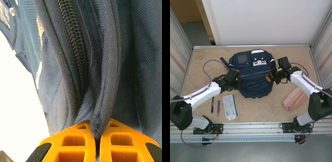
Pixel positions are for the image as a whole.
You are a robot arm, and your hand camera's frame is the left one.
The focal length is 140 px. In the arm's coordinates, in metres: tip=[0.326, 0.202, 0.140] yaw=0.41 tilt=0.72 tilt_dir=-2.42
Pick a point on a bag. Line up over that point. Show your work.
Bag: pixel (145, 61)
Going straight down, the gripper lands at: (116, 107)
Gap right in the picture ≈ 0.007 m
Gap up in the picture ≈ 0.034 m
Picture right, in the arm's axes = (cos(yaw), sin(yaw)) = (cos(0.41), sin(0.41)) = (0.917, 0.399)
Picture up, in the arm's axes = (-sin(yaw), cos(yaw)) = (-0.399, 0.917)
Move = gap right * picture right + gap up * picture up = 0.007 * (0.917, 0.399) + 0.034 * (-0.399, 0.917) = (-0.007, 0.034) m
Goal = tip + move = (0.326, 0.202) + (-0.007, 0.034) = (0.319, 0.236) m
Length of the move = sqrt((-0.007)^2 + 0.034^2) = 0.035 m
Already lined up (within 0.02 m)? 0.035 >= 0.02, so no
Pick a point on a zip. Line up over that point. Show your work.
Zip: pixel (70, 29)
Going straight down, the gripper lands at: (116, 107)
Gap right in the picture ≈ -0.027 m
Gap up in the picture ≈ 0.056 m
Picture right, in the arm's axes = (cos(yaw), sin(yaw)) = (cos(0.41), sin(0.41)) = (0.917, 0.399)
Picture up, in the arm's axes = (-sin(yaw), cos(yaw)) = (-0.399, 0.917)
Move = gap right * picture right + gap up * picture up = -0.027 * (0.917, 0.399) + 0.056 * (-0.399, 0.917) = (-0.047, 0.041) m
Goal = tip + move = (0.326, 0.202) + (-0.047, 0.041) = (0.279, 0.243) m
Length of the move = sqrt((-0.047)^2 + 0.041^2) = 0.062 m
Already lined up (within 0.02 m)? 0.062 >= 0.02, so no
